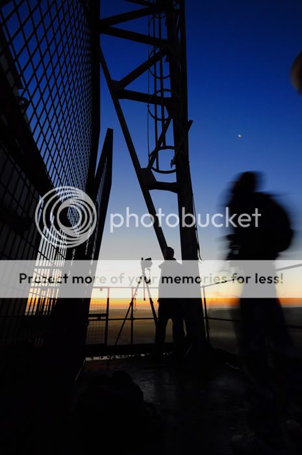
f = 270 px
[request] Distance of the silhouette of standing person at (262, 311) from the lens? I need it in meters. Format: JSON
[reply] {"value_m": 1.843}
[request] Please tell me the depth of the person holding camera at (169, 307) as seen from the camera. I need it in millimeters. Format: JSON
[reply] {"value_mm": 3848}
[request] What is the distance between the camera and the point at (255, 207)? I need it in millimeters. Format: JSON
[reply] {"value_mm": 1989}
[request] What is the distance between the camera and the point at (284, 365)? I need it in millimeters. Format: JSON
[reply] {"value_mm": 1708}
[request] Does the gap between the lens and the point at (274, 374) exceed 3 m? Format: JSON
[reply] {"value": false}
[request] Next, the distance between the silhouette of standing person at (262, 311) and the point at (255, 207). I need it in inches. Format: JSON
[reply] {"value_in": 28.5}
